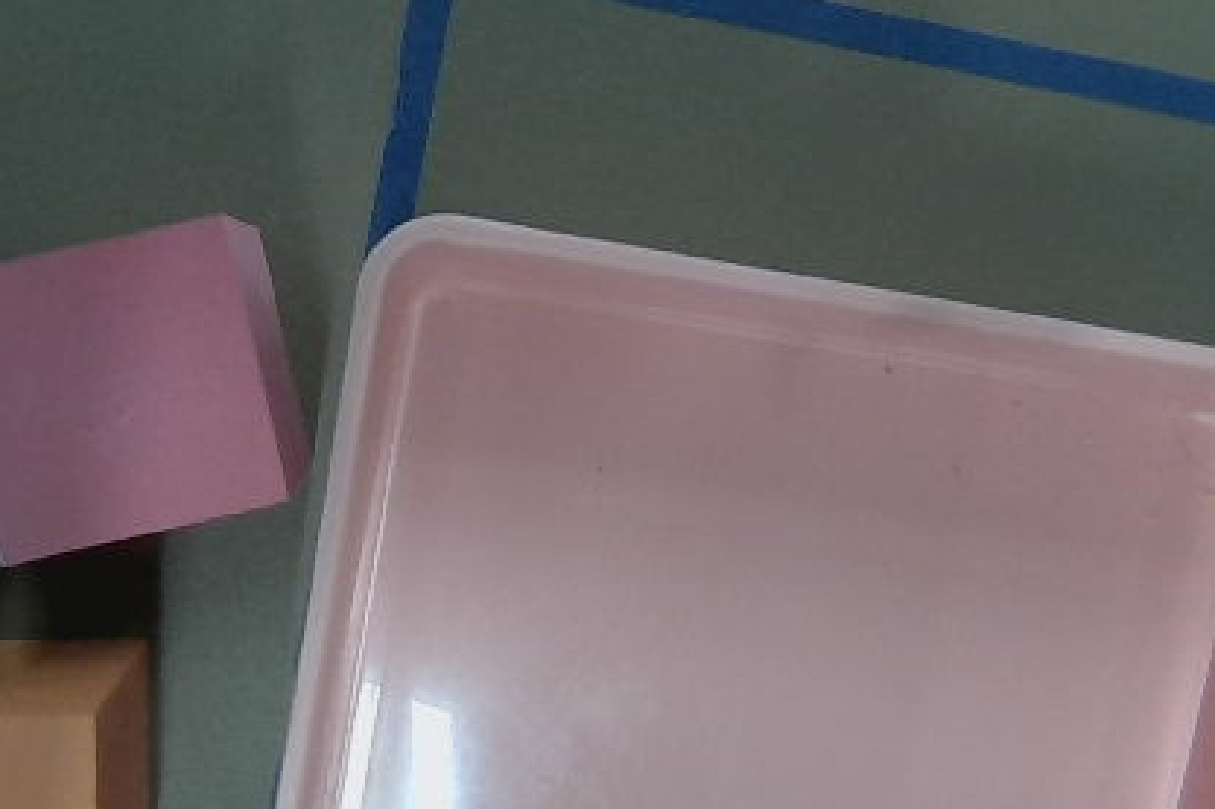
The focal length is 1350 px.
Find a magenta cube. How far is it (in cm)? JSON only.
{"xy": [121, 372], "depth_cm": 26.7}
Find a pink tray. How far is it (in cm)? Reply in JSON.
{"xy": [868, 719], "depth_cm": 34.8}
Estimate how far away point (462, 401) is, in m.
0.331
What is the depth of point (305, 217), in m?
0.324
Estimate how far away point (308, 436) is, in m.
0.330
